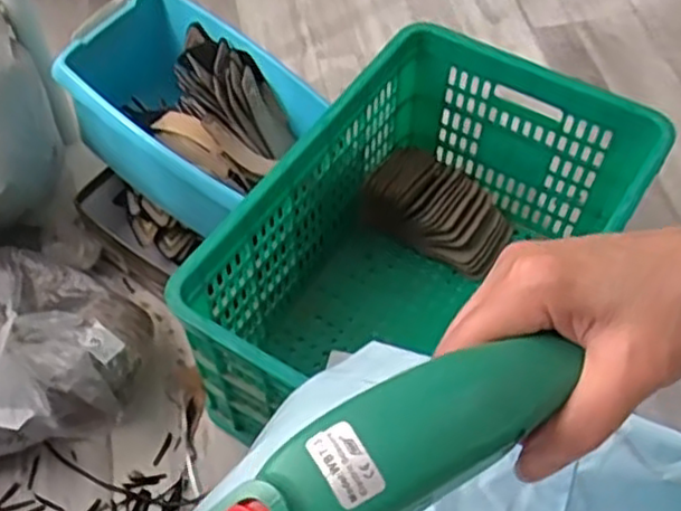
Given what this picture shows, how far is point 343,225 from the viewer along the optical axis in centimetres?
115.4

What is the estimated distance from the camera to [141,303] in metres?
1.145

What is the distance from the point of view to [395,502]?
0.236 metres

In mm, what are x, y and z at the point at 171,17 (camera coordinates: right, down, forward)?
(-236, -330, 1103)

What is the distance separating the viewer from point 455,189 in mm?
1182

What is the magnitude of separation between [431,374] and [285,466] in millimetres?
62

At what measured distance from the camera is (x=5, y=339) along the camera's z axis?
92.1cm

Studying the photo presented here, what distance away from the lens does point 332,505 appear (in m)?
0.230

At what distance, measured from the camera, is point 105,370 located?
93.6cm

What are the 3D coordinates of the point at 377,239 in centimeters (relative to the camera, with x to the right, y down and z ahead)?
(5.5, -2.2, 118.0)

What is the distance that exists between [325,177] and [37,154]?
15.72 inches

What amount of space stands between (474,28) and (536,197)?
49.9 centimetres

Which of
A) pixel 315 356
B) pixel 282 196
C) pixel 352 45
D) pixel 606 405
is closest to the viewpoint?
pixel 606 405

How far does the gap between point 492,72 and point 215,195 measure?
39.6cm

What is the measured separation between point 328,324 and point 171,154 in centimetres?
33.1

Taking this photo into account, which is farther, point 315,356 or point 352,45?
point 352,45

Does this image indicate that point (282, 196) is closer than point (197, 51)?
Yes

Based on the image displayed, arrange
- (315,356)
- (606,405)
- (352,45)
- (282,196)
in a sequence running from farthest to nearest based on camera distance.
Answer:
(352,45) → (315,356) → (282,196) → (606,405)

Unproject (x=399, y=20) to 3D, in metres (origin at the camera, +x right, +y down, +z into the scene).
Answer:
(0.113, -0.450, 1.545)

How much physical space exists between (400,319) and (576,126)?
0.349 metres

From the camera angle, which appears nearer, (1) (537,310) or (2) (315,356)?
(1) (537,310)

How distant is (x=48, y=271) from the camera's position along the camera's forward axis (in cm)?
103.1

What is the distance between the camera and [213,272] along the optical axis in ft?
2.857
